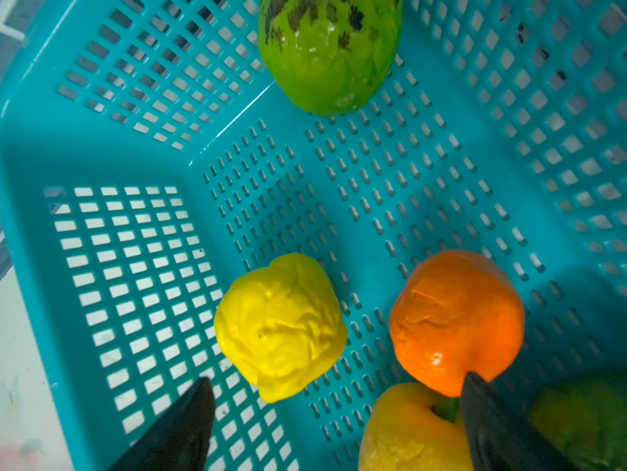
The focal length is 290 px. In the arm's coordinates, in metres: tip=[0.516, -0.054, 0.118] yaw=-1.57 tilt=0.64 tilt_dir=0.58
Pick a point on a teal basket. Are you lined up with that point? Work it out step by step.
Teal basket: at (26, 175)
Going straight down, the gripper lands at: (389, 315)
Error right in the image ≈ -0.181 m
Error up in the image ≈ 0.080 m
Image right, in the arm's axes = (cos(yaw), sin(yaw)) = (cos(-1.57), sin(-1.57)) = (0.001, -1.000)
Image up, in the arm's axes = (-sin(yaw), cos(yaw)) = (1.000, 0.001)
Move = error right * image right + error up * image up = -0.181 * (0.001, -1.000) + 0.080 * (1.000, 0.001) = (0.080, 0.181) m
New position = tip + move = (0.516, -0.054) + (0.080, 0.181) = (0.596, 0.127) m
Length of the move = sqrt(0.080^2 + 0.181^2) = 0.198 m
Lined up (within 0.02 m)? 0.198 >= 0.02, so no
